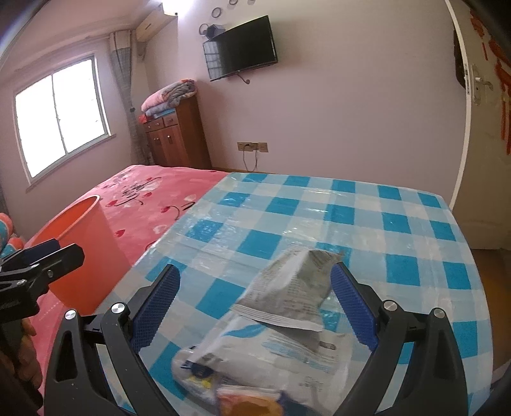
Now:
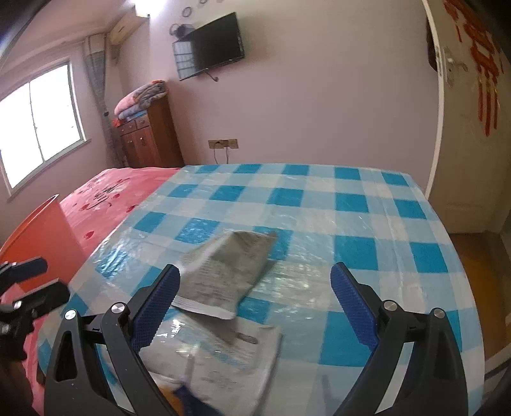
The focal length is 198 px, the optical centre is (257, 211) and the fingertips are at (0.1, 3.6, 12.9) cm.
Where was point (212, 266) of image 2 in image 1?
[298, 284]
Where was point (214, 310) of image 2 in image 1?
[305, 324]
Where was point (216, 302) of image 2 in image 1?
[305, 316]
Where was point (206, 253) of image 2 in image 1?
[290, 272]
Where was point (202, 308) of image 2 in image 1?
[292, 323]
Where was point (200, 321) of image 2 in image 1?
[288, 334]
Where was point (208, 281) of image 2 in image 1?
[297, 298]
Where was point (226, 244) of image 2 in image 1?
[305, 262]
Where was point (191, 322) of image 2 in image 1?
[280, 335]
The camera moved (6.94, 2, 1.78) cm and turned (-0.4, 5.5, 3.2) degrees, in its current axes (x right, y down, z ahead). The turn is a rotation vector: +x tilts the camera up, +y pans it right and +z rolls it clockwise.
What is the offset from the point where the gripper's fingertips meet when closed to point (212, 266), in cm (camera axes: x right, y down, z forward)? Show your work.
Same point in image 1: (298, 284)
Lens distortion: too large to triangulate
Estimated depth ≈ 17.4 cm
Right of the camera ≈ -4.2 cm
Down from the camera ≈ 5.0 cm
From the fingertips = (right, down, depth) − fingertips = (-4.2, 5.0, 17.4) − (0.1, 3.6, 12.9) = (-4.3, 1.4, 4.5) cm
Between the fingers? no
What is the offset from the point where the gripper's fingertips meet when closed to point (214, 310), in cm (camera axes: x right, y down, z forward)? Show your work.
Same point in image 1: (305, 324)
Lens distortion: too large to triangulate
Estimated depth ≈ 14.4 cm
Right of the camera ≈ -3.5 cm
Down from the camera ≈ 8.0 cm
From the fingertips = (right, down, depth) − fingertips = (-3.5, 8.0, 14.4) − (0.1, 3.6, 12.9) = (-3.6, 4.4, 1.5) cm
Between the fingers? no
